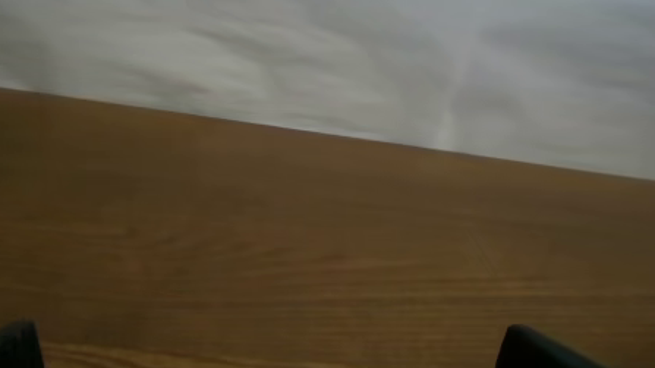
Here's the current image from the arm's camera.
<question>What is the Euclidean distance between point (433, 236) and the pale wall seen at (274, 16)? No need to be exact.</question>
<answer>approx. 32 cm</answer>
<question>depth of the pale wall seen at (274, 16)
No need to be exact.</question>
<answer>approx. 57 cm</answer>
<question>Find the distance between point (13, 35) and the camera. No need to be exact.</question>
<answer>approx. 53 cm</answer>
<question>Estimate depth: point (194, 141). No need to be exact.</question>
<answer>approx. 56 cm</answer>
<question>What distance separates point (246, 238) from the camera? No need to be exact.</question>
<answer>approx. 42 cm</answer>
